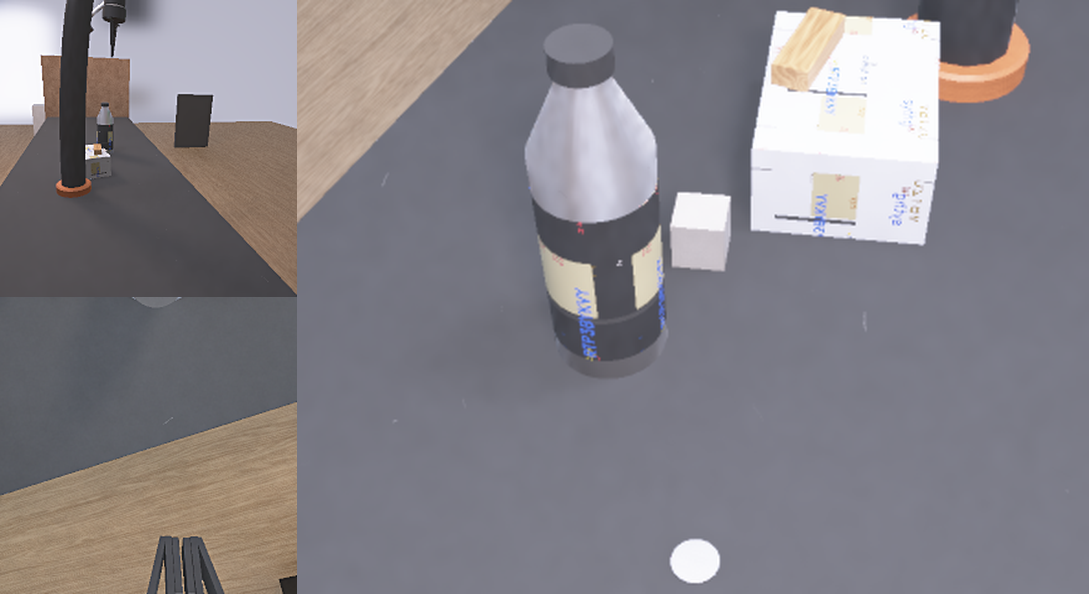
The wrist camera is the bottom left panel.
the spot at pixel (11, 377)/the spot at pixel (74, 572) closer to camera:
spot at pixel (11, 377)
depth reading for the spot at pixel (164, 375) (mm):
470
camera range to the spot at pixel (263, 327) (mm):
439
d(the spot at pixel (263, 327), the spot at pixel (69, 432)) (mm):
240
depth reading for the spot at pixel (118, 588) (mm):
1926
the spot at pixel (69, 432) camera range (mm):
514
